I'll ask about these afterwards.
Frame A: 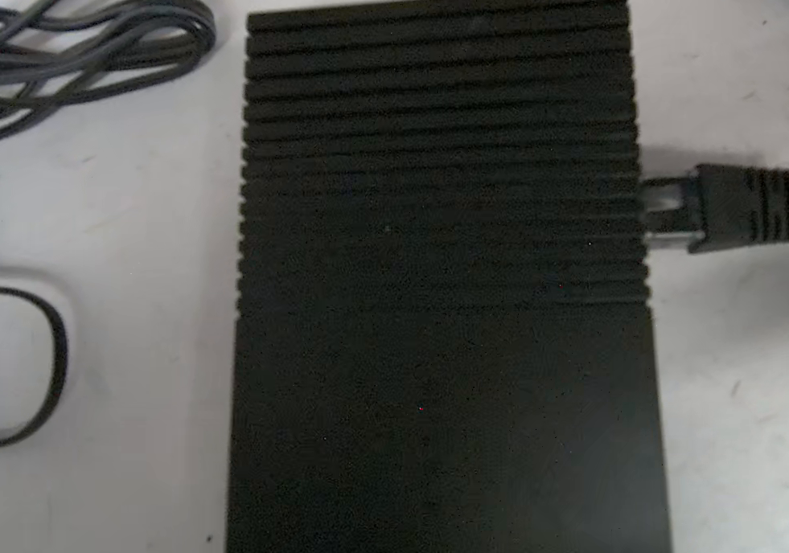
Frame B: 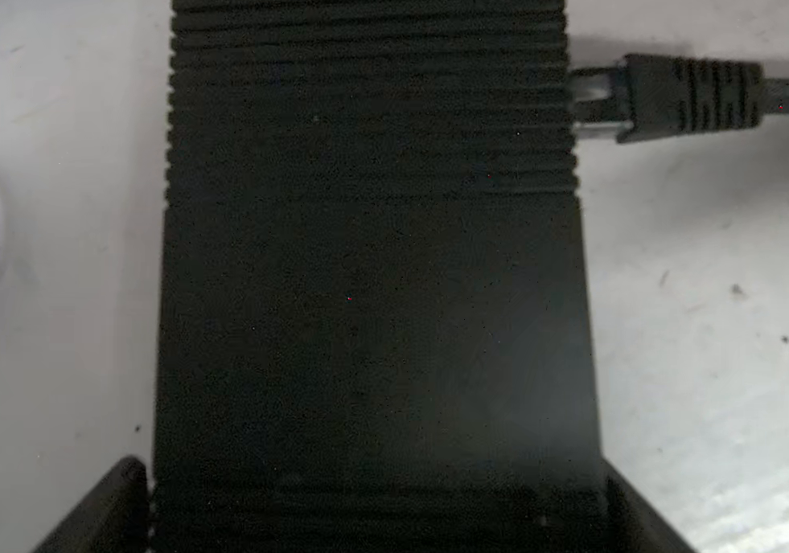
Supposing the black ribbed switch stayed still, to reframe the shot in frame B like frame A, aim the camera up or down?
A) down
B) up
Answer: B)
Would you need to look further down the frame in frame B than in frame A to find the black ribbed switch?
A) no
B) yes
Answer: A)
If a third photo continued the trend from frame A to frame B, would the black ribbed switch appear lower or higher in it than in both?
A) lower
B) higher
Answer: B)
